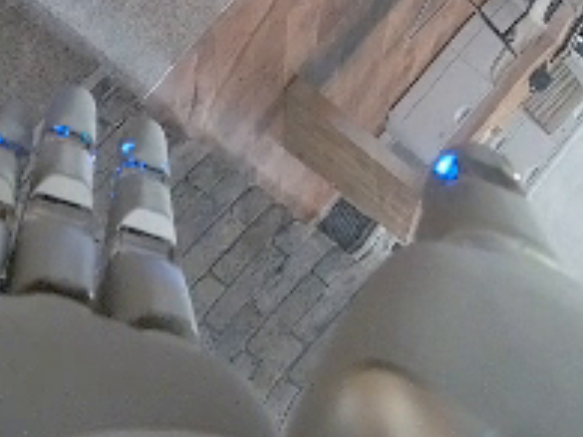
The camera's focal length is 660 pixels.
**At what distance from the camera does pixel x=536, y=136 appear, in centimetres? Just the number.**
60.0

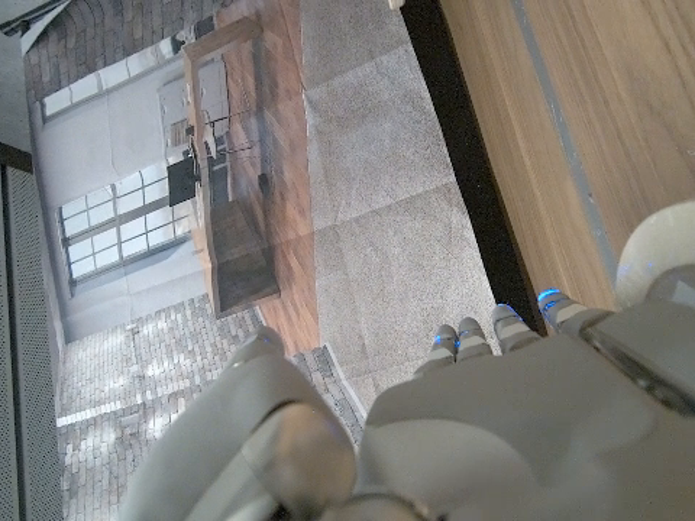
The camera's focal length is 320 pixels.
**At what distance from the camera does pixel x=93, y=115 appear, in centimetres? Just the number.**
72.1

